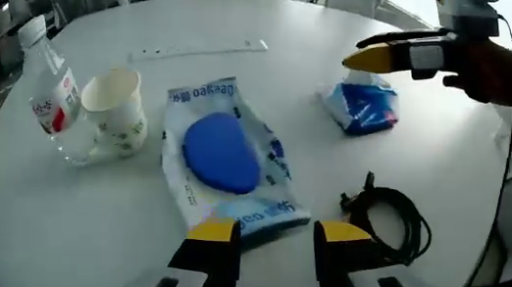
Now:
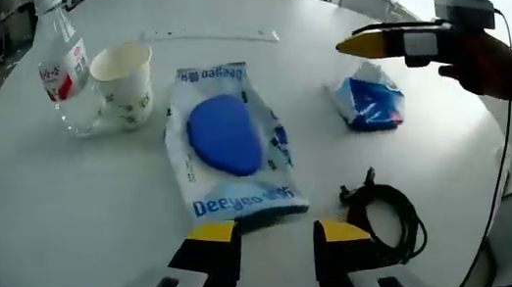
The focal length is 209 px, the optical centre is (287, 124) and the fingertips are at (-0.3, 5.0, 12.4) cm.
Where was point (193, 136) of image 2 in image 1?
[189, 157]
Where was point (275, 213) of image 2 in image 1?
[276, 227]
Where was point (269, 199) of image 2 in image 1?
[270, 216]
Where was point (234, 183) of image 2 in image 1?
[235, 202]
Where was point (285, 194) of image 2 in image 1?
[286, 208]
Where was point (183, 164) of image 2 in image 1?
[183, 187]
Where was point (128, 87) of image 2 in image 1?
[120, 116]
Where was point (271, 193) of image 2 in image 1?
[272, 209]
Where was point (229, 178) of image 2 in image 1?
[229, 198]
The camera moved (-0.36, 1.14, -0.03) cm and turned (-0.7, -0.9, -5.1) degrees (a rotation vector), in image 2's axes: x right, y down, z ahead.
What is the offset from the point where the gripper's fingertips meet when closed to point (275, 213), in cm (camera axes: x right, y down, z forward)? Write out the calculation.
Match in image 1: (276, 227)
Lens distortion: too large to triangulate
Estimated depth ≈ 17.6 cm
Right of the camera ≈ -1.1 cm
Down from the camera ≈ 8.0 cm
Offset = (right, down, depth) - fingertips = (-1.1, 8.0, 17.6) - (-0.3, 5.0, 12.4) = (-0.8, 3.0, 5.2) cm
Between the fingers? no
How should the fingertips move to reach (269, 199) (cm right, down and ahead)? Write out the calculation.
Match in image 1: (270, 216)
Lens distortion: too large to triangulate
Estimated depth ≈ 17.2 cm
Right of the camera ≈ -1.6 cm
Down from the camera ≈ 6.5 cm
Offset = (right, down, depth) - fingertips = (-1.6, 6.5, 17.2) - (-0.3, 5.0, 12.4) = (-1.3, 1.5, 4.8) cm
Between the fingers? no
